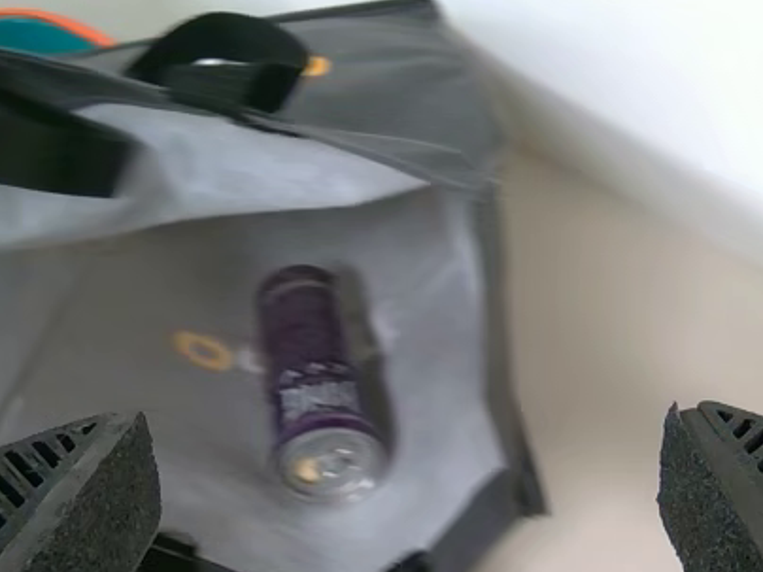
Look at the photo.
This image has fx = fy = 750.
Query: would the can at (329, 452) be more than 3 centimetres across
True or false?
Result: True.
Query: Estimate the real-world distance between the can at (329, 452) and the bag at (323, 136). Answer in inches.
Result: They're about 6.3 inches apart.
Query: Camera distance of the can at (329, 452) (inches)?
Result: 14.3 inches, roughly.
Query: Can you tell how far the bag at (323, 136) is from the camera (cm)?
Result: Looks like 25.7 centimetres.
